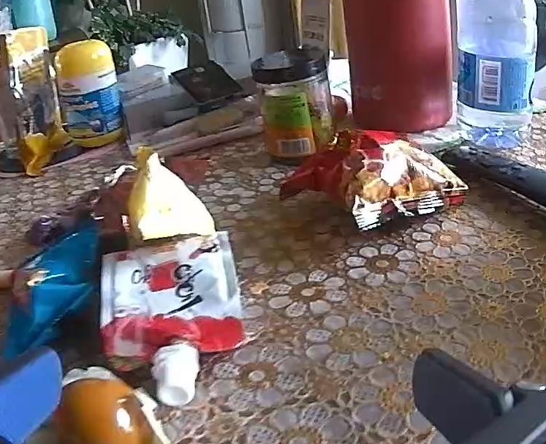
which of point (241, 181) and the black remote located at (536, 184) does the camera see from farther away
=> Point (241, 181), by depth.
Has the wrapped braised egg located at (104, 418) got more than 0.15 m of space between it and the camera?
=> Yep
